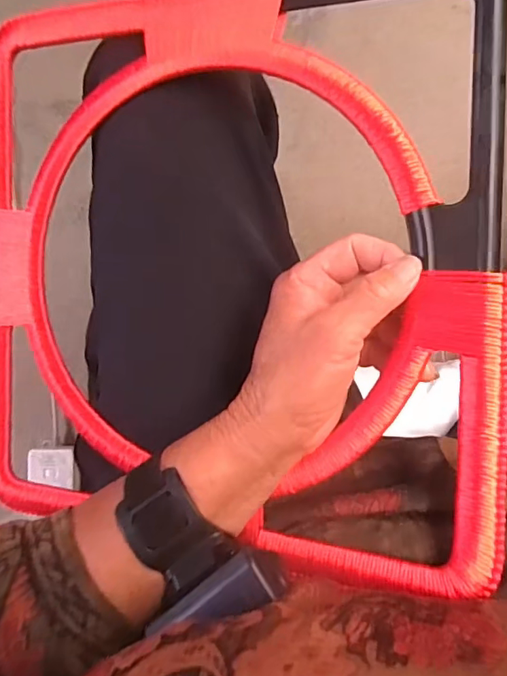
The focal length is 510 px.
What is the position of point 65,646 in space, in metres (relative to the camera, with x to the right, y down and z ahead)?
(-0.088, 0.145, 0.254)

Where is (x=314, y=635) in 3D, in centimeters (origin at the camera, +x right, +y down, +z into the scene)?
(2.4, 11.5, 20.5)

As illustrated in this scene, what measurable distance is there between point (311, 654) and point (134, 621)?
11.3 cm

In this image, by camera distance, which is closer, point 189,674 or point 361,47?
point 189,674

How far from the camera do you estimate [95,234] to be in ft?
1.150

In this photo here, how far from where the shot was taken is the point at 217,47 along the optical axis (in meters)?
0.286

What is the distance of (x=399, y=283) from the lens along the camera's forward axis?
0.248 metres

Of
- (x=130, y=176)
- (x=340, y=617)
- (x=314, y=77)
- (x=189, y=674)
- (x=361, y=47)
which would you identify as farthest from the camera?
(x=361, y=47)

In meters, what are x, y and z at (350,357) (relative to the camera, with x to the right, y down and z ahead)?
(0.048, 0.009, 0.246)

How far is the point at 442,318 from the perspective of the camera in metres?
0.256

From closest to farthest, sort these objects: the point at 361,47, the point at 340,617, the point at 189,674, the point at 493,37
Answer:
the point at 189,674, the point at 340,617, the point at 493,37, the point at 361,47

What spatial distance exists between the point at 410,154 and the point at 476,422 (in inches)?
5.58

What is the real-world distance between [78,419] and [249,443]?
0.146 m

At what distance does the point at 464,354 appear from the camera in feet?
0.832

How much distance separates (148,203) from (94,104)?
7.1 cm

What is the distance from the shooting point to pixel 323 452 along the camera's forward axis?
0.284m

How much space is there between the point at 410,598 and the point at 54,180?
324 millimetres

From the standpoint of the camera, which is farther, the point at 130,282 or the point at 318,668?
the point at 130,282

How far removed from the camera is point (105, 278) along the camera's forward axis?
34.7 centimetres

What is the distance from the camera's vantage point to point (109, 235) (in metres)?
0.342

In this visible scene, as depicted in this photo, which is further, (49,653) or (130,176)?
(130,176)

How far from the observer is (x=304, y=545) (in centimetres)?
28.9

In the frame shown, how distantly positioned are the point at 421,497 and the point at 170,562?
0.444 feet
